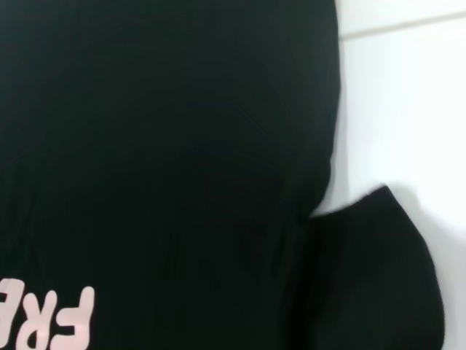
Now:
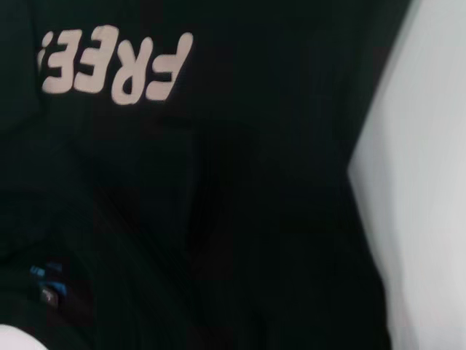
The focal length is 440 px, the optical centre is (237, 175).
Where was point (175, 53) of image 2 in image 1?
[78, 306]
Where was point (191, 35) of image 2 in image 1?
[92, 289]
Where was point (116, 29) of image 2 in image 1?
[22, 282]
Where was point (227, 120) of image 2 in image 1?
out of view
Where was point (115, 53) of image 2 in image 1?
[20, 306]
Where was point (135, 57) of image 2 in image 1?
[40, 311]
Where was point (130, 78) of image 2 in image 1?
[35, 332]
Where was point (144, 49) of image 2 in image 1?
[48, 302]
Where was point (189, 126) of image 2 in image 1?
out of view
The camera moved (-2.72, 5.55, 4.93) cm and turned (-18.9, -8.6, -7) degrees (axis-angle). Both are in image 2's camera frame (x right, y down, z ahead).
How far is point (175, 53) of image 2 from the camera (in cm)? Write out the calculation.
In image 1: (78, 306)
Lens distortion: small
Without the rotation = (78, 306) rotated by (18.9, 8.6, 7) degrees = (149, 140)
Parallax in y = 140 - 53 = 87 px
Pixels from centre = 140 - 175 = -35 px
Depth = (focal length · move down - pixels from centre · move ahead) / parallax = (440 · 5.55 - (-35) · 4.93) / 87 = (2442 - (-172.55)) / 87 = 2614.55 / 87 = 30.1 cm
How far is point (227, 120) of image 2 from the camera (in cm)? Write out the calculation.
In image 1: out of view, so can't triangulate
Depth ≈ 27.5 cm
